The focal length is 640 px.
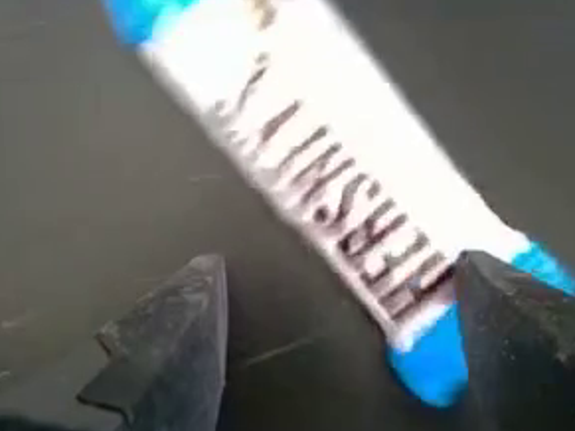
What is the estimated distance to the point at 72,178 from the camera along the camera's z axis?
0.384 ft

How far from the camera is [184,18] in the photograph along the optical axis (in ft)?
0.372

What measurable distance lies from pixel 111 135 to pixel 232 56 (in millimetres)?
27

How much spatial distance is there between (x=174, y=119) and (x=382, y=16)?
0.046 meters

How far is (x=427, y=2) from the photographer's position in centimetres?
12.8

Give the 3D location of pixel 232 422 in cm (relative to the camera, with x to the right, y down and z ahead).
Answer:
(-1.0, 3.5, 11.2)

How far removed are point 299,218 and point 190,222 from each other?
0.066 feet

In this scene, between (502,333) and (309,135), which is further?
(309,135)

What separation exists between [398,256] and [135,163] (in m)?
0.051

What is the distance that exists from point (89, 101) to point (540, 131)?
87mm

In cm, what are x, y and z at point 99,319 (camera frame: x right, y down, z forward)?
(-3.3, 1.8, 11.4)

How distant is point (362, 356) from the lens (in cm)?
11.6

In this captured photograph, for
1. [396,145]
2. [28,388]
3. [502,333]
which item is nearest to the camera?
[28,388]

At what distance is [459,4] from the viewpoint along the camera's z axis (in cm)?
12.8

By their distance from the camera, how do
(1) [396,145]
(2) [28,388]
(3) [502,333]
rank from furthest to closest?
(1) [396,145] > (3) [502,333] > (2) [28,388]

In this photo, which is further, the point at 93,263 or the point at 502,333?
the point at 93,263

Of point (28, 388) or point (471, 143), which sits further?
point (471, 143)

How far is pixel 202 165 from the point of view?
0.119m

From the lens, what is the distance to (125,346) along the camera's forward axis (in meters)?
0.072

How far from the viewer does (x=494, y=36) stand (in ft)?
0.418

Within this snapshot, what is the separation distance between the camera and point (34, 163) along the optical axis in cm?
11.7

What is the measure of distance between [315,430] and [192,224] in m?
0.042

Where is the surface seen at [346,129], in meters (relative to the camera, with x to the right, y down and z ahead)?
(0.010, -0.015, 0.112)
